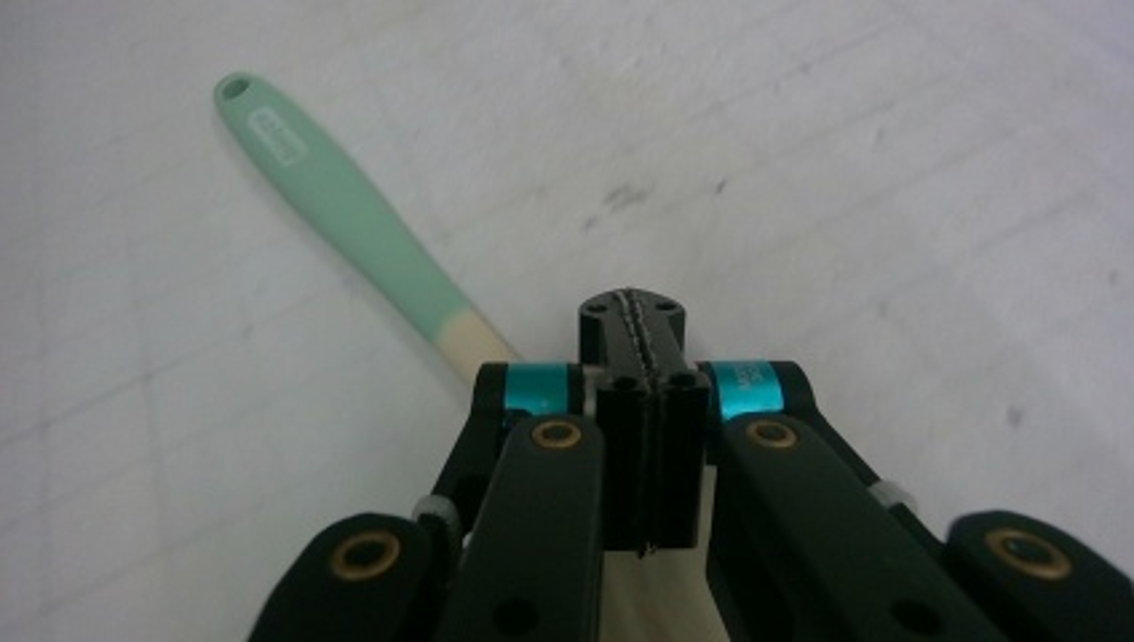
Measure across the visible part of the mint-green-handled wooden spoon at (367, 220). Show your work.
True size ≈ 1.5 cm
Opposite edges: (337, 248), (387, 203)
Apparent size = √((387 − 337)² + (248 − 203)²) = 67 px
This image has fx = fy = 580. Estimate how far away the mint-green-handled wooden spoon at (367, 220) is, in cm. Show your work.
Depth = focal length × true size / apparent size = 580 × 1.5 / 67 = 13.0 cm
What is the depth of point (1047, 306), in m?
0.104
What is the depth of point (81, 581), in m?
0.107
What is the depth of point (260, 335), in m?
0.125
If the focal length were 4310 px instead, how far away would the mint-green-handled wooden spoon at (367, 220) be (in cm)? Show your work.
Depth = focal length × true size / apparent size = 4310 × 1.5 / 67 = 96.5 cm
